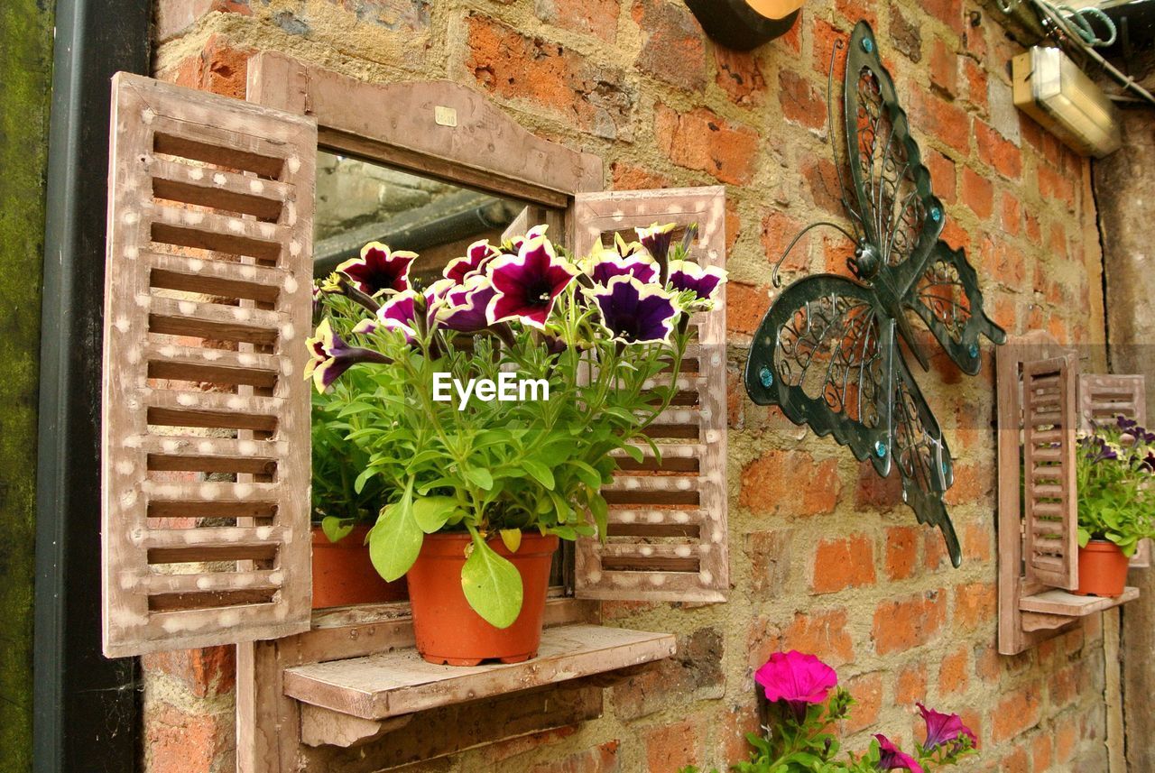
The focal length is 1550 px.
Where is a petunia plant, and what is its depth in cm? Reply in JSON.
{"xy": [500, 389], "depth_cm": 117.2}
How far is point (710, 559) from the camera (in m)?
1.36
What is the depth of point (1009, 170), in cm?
230.5
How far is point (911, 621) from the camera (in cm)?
192.5
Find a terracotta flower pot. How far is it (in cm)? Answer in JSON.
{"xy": [455, 612], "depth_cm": 117.6}
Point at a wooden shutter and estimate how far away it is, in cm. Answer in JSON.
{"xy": [203, 368], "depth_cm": 112.8}
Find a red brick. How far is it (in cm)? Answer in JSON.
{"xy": [547, 77], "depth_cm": 144.7}
